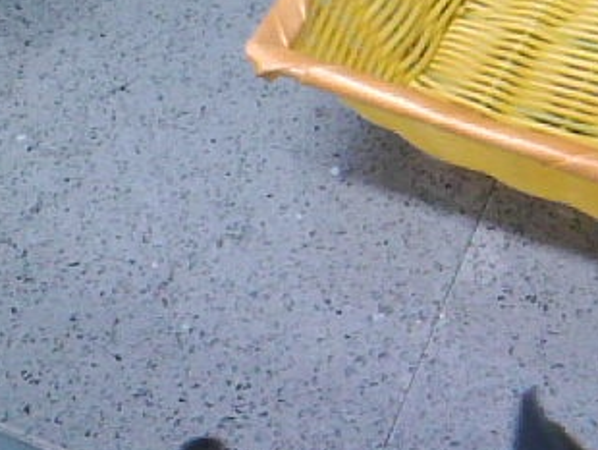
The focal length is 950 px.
Input: Depth reading at the spot at (151, 331)?
a. 14 inches
b. 28 inches
c. 57 inches
Output: a.
Input: I'm trying to figure out if the spot at (535, 391) or the spot at (22, 39) is closer to the camera. Which?
a. the spot at (535, 391)
b. the spot at (22, 39)
Output: a.
Input: Report the depth difference of the spot at (76, 132) with respect to the yellow basket at (517, 145).
a. 7 inches
b. 2 inches
c. 5 inches
d. 3 inches
Output: c.
Input: If you measured straight from the yellow basket at (517, 145) to the spot at (535, 391) with a ruler, what would you get?
a. 8 inches
b. 4 inches
Output: b.
Input: What depth does the camera see the spot at (81, 261) at?
a. 6 inches
b. 14 inches
c. 9 inches
Output: b.
Input: Let me know the depth of the spot at (39, 335).
a. 20 inches
b. 14 inches
Output: b.
